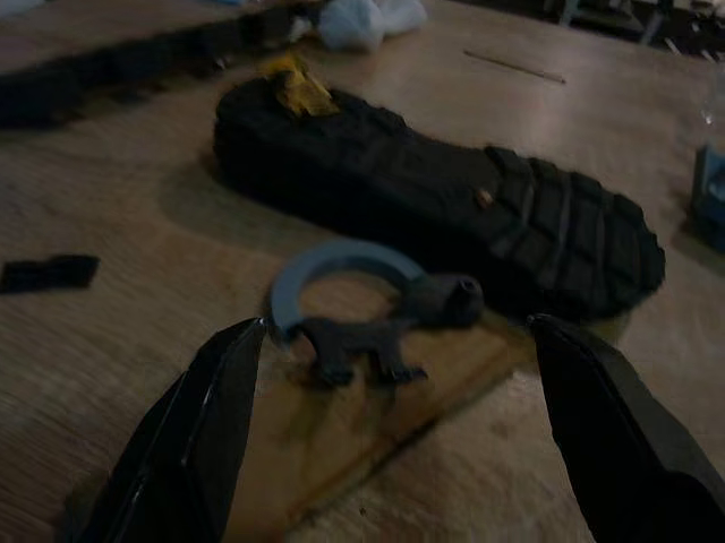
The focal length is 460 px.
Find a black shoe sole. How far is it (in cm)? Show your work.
Location: (557, 246)
Edge pixels: (216, 124), (658, 286)
Apparent span = sqrt((658 - 216)^2 + (286 - 124)^2) = 471 px
Physical span: about 18.9 cm
Distance from the camera = focal length * physical span / apparent span = 460 * 18.9 / 471 = 18.5 cm
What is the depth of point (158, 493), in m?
0.065
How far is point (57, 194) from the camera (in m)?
0.198
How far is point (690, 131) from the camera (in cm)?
34.4
